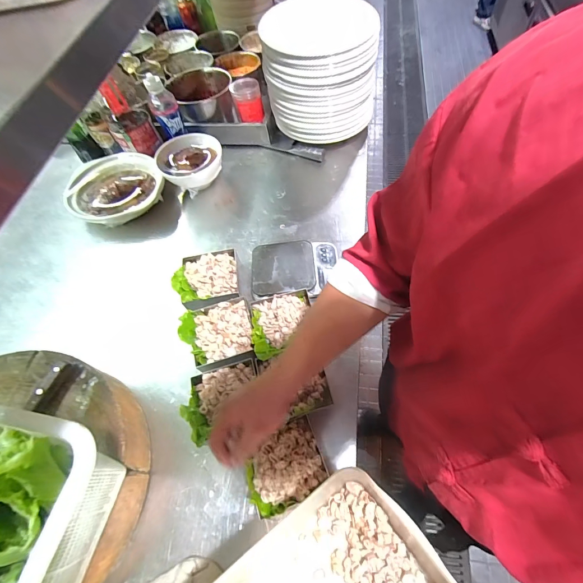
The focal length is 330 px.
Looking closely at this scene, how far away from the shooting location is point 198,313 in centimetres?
69.9

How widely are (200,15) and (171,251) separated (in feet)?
3.489

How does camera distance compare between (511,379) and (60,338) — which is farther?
(60,338)

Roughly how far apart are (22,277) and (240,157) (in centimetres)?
66.4

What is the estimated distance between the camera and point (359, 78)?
81.8cm

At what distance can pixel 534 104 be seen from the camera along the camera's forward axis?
0.603 ft

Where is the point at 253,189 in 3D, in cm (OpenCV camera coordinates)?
(-10.3, -28.6, 94.1)

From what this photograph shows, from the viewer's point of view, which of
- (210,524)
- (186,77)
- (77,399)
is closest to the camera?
(210,524)

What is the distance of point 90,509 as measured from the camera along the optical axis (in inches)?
17.22

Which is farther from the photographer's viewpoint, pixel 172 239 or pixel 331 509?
pixel 172 239

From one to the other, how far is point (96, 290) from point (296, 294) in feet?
1.780

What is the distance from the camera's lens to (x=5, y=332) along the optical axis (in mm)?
818

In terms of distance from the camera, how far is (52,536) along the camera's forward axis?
38.0 cm

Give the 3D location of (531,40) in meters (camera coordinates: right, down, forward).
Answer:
(0.151, -0.157, 0.199)

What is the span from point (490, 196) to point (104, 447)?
636 millimetres

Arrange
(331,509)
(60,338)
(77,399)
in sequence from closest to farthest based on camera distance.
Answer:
(331,509) → (77,399) → (60,338)

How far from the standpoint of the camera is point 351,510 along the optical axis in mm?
440

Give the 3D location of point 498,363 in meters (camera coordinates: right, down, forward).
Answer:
(0.152, 0.053, 0.226)

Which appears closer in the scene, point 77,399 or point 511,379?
point 511,379

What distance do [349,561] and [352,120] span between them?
97.3 centimetres

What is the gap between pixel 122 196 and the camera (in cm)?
93.5

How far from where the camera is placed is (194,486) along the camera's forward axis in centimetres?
58.0

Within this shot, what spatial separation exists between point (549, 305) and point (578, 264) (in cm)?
2.9
